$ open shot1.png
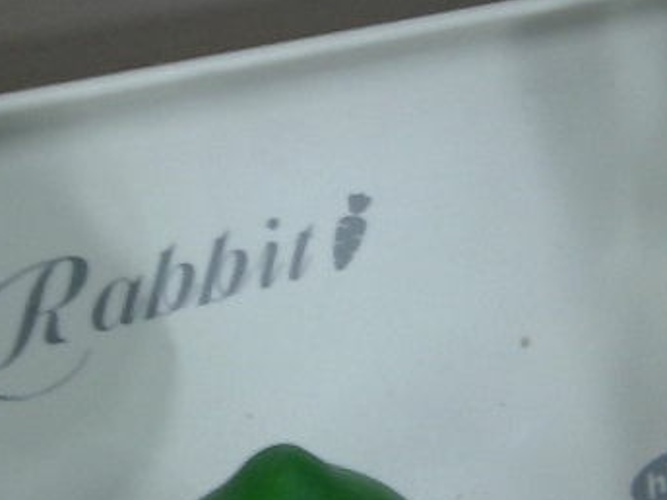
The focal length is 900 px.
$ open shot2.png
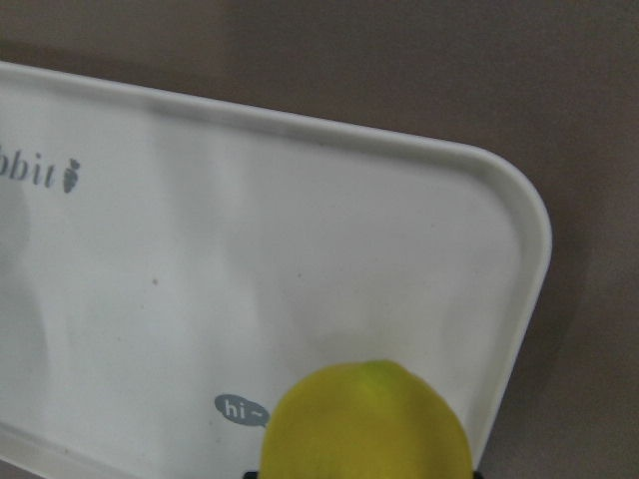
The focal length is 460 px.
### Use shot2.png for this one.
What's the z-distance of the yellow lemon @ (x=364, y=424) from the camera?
about 123 mm

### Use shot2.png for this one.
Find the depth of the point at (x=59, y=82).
about 188 mm

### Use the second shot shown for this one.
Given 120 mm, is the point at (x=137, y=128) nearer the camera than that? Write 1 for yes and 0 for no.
0

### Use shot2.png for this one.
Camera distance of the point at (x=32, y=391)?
about 258 mm

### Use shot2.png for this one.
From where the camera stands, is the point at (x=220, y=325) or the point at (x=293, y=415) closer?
the point at (x=293, y=415)

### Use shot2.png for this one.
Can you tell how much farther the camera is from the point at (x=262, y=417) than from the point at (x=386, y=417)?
about 91 mm

